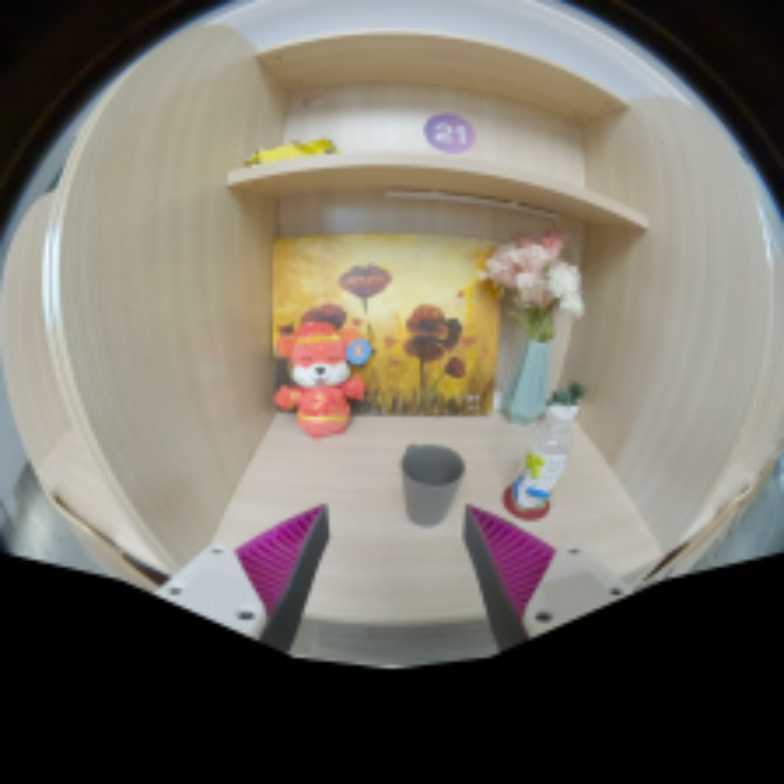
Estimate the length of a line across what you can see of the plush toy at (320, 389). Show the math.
Real span ≈ 21.9 cm
Endpoints: (318, 436), (325, 324)
Span in the image = sqrt((325 - 318)^2 + (436 - 324)^2) = 112 px
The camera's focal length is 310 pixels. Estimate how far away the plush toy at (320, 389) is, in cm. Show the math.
Distance = focal length * real span / span in the image = 310 * 21.9 / 112 = 60.6 cm
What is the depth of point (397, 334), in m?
0.638
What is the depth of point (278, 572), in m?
0.092
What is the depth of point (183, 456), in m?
0.329
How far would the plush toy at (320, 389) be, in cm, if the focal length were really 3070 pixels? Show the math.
Distance = focal length * real span / span in the image = 3070 * 21.9 / 112 = 600.3 cm
